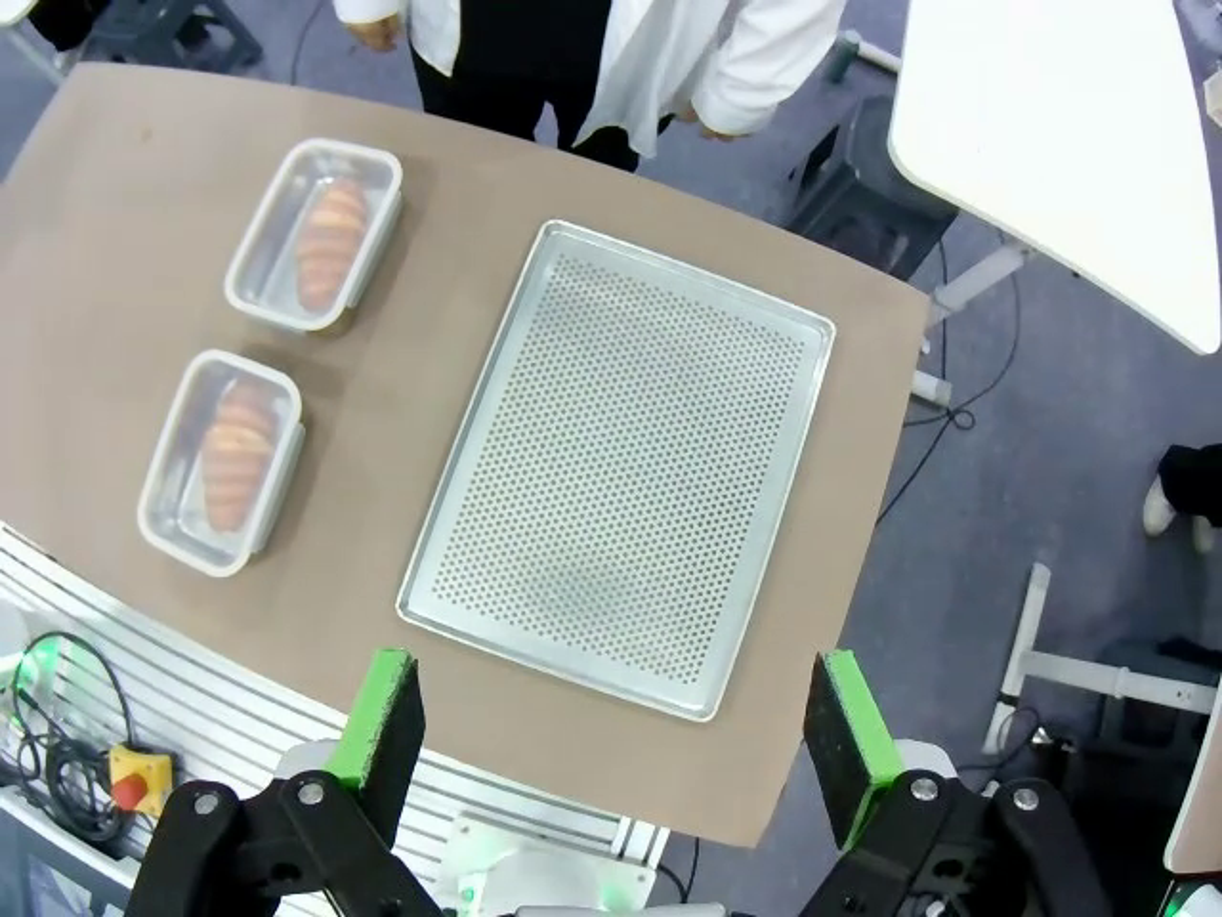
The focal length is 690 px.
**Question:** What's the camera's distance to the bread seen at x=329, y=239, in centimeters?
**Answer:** 61.4 cm

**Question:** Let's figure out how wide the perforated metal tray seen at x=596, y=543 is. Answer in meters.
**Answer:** 0.307 m

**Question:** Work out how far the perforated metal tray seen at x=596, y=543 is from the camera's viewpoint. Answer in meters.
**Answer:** 0.626 m

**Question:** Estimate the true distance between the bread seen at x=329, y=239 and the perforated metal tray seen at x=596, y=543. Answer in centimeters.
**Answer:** 39.4 cm

